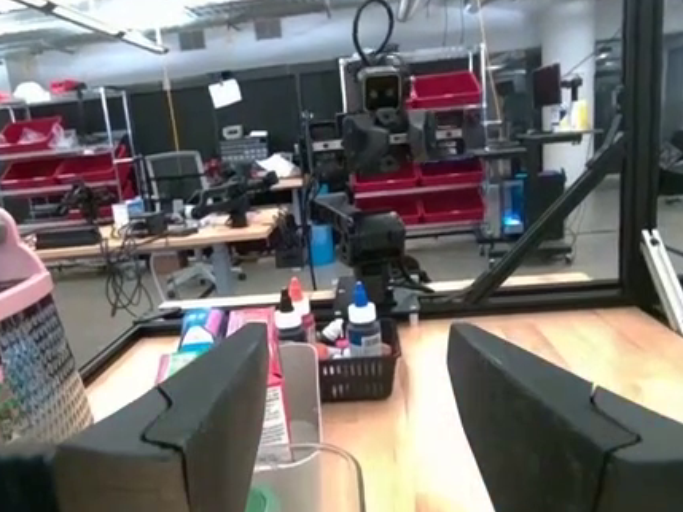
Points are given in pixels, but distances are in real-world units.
how far pixel column 158, row 65 from pixel column 371, row 495
Answer in a sentence.
It's about 4.87 metres.
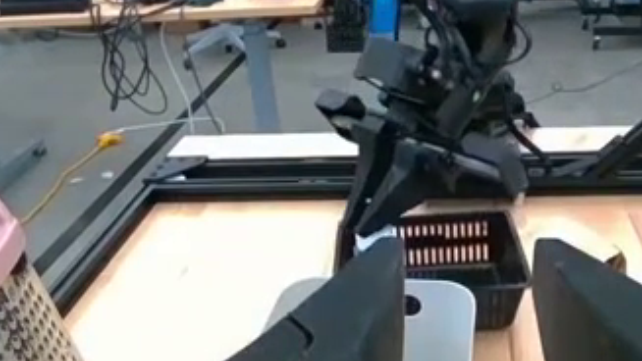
how far pixel column 450, row 22 from pixel column 46, row 222
Answer in a sentence.
It's about 2.38 metres.
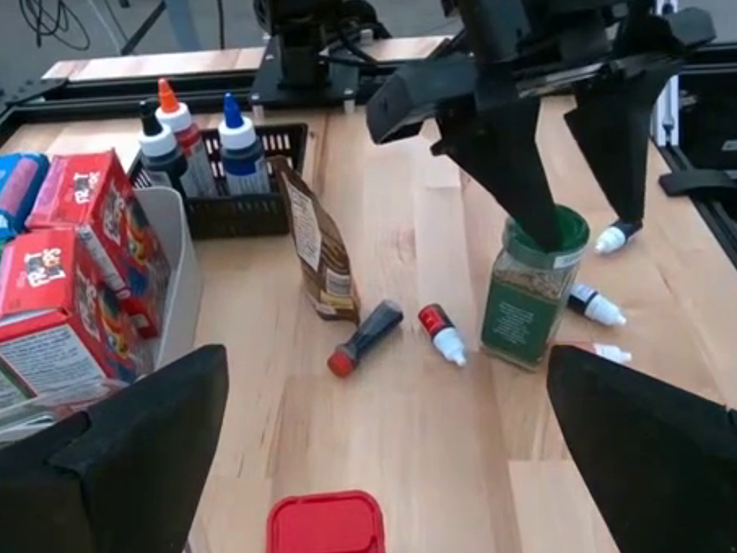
how far pixel column 633, row 519 from pixel column 270, row 121
Answer in a sentence.
It's about 0.58 metres.
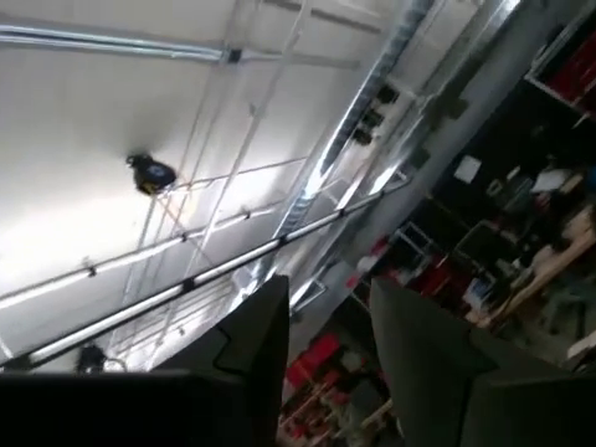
how far pixel column 309, row 24 from pixel column 479, row 293
Answer in a sentence.
It's about 2.49 metres.
